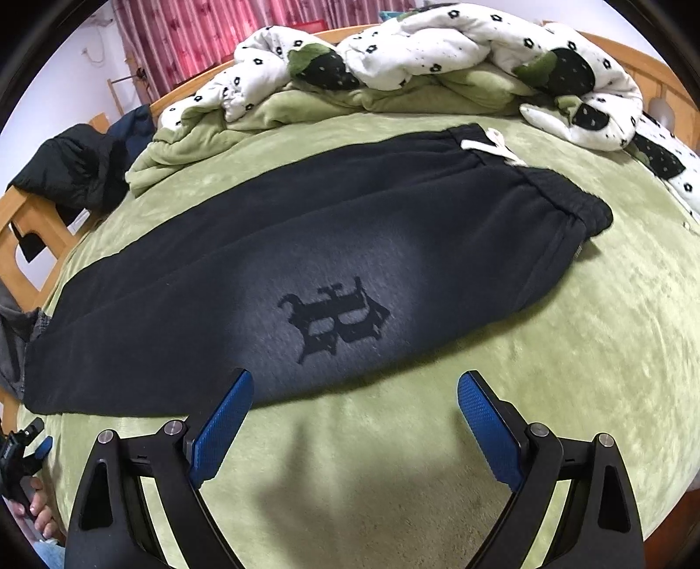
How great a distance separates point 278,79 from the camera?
0.487 metres

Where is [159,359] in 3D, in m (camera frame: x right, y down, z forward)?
(-0.170, 0.052, 0.185)

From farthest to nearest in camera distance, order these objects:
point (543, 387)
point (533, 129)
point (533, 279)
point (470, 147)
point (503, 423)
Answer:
point (533, 129)
point (470, 147)
point (533, 279)
point (543, 387)
point (503, 423)

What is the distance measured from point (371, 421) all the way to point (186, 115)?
31.03 inches

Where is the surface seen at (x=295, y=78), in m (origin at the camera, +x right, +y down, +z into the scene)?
(-0.146, -0.543, 0.491)

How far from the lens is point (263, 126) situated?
0.552 m

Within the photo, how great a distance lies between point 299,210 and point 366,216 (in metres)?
0.100

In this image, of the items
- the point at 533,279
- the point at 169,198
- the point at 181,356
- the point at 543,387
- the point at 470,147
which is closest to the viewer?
the point at 543,387

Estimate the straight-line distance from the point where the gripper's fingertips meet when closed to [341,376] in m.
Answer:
0.033

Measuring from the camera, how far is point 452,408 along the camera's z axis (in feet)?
0.486

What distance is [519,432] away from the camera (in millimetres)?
68

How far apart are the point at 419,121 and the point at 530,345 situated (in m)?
0.484

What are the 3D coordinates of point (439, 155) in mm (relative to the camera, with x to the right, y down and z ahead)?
(101, -172, 281)

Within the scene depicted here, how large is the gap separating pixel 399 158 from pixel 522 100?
0.439 meters

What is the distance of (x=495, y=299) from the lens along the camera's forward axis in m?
0.163

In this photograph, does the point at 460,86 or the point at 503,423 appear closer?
the point at 503,423

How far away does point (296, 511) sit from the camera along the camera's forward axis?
0.403 ft

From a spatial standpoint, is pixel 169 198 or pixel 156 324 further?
pixel 169 198

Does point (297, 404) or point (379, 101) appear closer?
point (297, 404)

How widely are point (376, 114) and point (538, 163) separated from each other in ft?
1.230

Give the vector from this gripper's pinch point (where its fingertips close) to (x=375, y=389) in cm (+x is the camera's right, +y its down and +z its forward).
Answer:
(1.2, 2.1, 3.6)

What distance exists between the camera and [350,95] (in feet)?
1.633

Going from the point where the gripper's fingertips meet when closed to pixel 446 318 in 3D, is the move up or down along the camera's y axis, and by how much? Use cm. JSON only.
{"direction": "up", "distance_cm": 2.4}

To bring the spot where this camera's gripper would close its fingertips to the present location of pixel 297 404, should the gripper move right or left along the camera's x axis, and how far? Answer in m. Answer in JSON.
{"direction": "left", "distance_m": 0.040}

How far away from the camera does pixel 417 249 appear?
0.641 ft

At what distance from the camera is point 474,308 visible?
164 mm

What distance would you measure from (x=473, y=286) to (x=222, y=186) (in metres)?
0.446
